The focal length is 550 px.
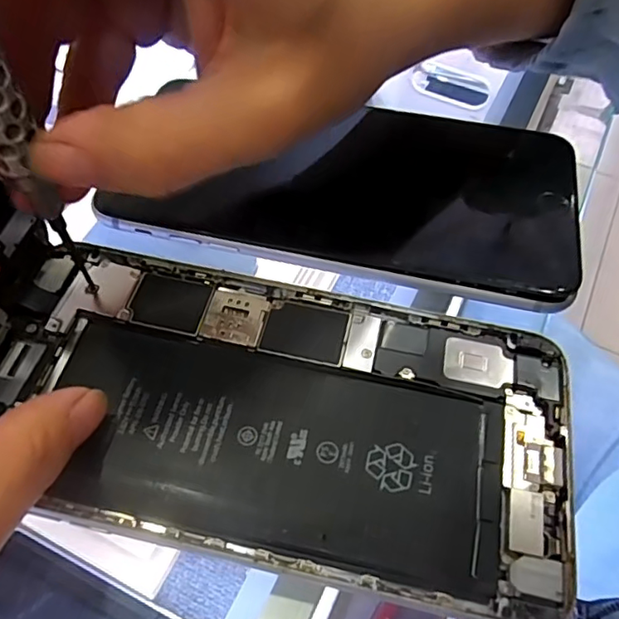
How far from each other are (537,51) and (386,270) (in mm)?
122

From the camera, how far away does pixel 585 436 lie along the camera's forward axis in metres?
0.50

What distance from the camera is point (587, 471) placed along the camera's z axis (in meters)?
0.49

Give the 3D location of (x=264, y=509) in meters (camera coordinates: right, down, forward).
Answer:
(-0.011, 0.048, 0.131)

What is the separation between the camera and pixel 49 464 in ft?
0.38

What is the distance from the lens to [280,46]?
0.12 metres

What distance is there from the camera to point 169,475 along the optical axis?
5.29 inches

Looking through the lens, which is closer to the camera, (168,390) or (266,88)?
(266,88)

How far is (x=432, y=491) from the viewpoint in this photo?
0.439 ft

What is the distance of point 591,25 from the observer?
7.74 inches

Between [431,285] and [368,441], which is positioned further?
[431,285]

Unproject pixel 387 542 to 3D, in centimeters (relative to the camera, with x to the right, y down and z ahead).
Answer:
(1.8, 5.4, 12.8)

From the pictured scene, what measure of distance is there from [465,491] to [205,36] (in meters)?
0.12

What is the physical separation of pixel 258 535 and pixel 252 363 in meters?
0.04

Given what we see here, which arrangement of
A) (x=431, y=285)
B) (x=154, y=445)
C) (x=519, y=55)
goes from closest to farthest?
(x=154, y=445)
(x=431, y=285)
(x=519, y=55)

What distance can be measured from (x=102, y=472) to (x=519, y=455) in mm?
104

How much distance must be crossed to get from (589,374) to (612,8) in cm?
41.5

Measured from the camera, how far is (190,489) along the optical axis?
13.3 centimetres

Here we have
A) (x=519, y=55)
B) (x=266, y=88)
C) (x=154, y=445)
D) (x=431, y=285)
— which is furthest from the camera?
(x=519, y=55)

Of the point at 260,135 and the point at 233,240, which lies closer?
the point at 260,135

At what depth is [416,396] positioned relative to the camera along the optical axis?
14.9cm

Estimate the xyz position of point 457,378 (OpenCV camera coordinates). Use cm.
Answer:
(4.1, 1.9, 15.3)
